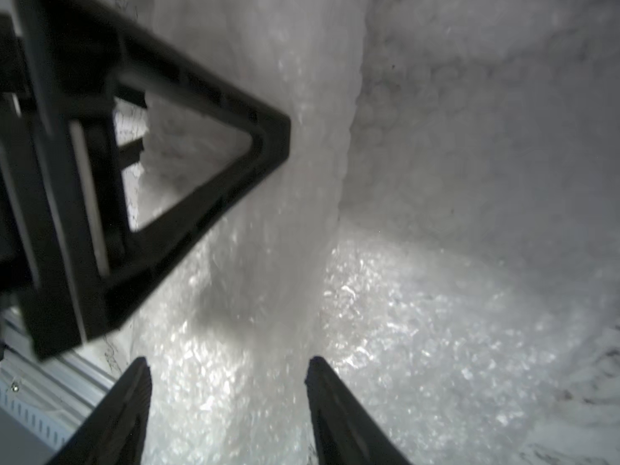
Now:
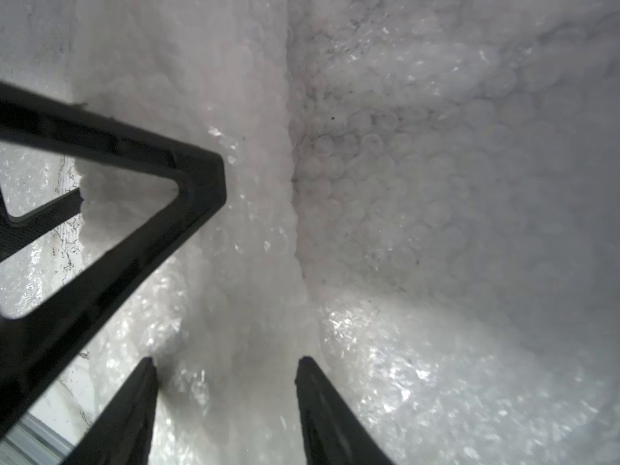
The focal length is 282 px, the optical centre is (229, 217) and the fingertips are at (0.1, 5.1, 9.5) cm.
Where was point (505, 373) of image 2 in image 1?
[509, 310]
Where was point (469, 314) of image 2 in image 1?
[487, 260]
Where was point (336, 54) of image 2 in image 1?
out of view
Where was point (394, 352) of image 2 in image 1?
[415, 289]
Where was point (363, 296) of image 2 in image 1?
[394, 240]
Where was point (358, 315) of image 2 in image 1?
[386, 256]
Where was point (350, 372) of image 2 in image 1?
[371, 304]
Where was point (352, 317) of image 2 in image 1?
[380, 257]
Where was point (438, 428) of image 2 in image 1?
[443, 354]
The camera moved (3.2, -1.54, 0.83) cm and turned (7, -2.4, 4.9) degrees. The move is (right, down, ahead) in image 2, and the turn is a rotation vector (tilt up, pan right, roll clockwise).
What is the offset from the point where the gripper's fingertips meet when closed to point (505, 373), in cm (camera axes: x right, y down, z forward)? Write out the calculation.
Same point in image 1: (509, 310)
Lens distortion: small
Without the rotation = (509, 310) rotated by (-7, 2.4, -4.9) degrees = (557, 328)
Parallax in x = 557 - 505 = 52 px
Pixels from centre = 557 - 229 = 328 px
Depth = (focal length * move right - pixels from centre * move ahead) / parallax = (282 * 3.2 - 328 * 0.83) / 52 = (902.4 - 272.24) / 52 = 630.16 / 52 = 12.1 cm
Right of the camera ~ 11.9 cm
Down from the camera ~ 6.3 cm
Offset = (right, down, depth) - fingertips = (11.9, 6.3, 12.1) - (0.1, 5.1, 9.5) = (11.8, 1.2, 2.6) cm
Would the fingertips close on that exact spot? no
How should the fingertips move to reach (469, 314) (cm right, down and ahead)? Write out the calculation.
Same point in image 1: (487, 260)
Lens distortion: small
Without the rotation = (487, 260) rotated by (-7, 2.4, -4.9) degrees = (520, 274)
Parallax in x = 520 - 469 = 51 px
Pixels from centre = 520 - 229 = 291 px
Depth = (focal length * move right - pixels from centre * move ahead) / parallax = (282 * 3.2 - 291 * 0.83) / 51 = (902.4 - 241.53) / 51 = 660.87 / 51 = 13.0 cm
Right of the camera ~ 11.1 cm
Down from the camera ~ 4.2 cm
Offset = (right, down, depth) - fingertips = (11.1, 4.2, 13.0) - (0.1, 5.1, 9.5) = (11.0, -0.9, 3.5) cm
Would the fingertips close on that exact spot? no
